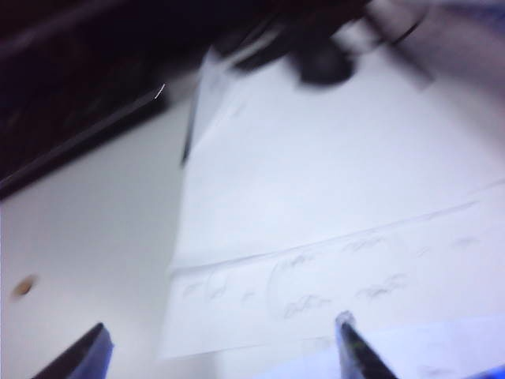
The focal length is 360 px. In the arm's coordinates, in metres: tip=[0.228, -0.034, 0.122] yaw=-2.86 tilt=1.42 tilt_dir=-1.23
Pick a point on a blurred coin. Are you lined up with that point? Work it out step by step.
Blurred coin: at (24, 287)
Where the gripper would land if it went straight down: below the picture
Gap right in the picture: about -0.260 m
Gap up in the picture: about 0.135 m
Picture right, in the arm's axes = (cos(yaw), sin(yaw)) = (cos(-2.86), sin(-2.86)) = (-0.961, -0.278)
Picture up, in the arm's axes = (-sin(yaw), cos(yaw)) = (0.278, -0.961)
Move = gap right * picture right + gap up * picture up = -0.260 * (-0.961, -0.278) + 0.135 * (0.278, -0.961) = (0.287, -0.057) m
New position = tip + move = (0.228, -0.034) + (0.287, -0.057) = (0.515, -0.091) m
Length of the move = sqrt(0.287^2 + (-0.057)^2) = 0.293 m
Lined up (within 0.02 m)? 0.293 >= 0.02, so no
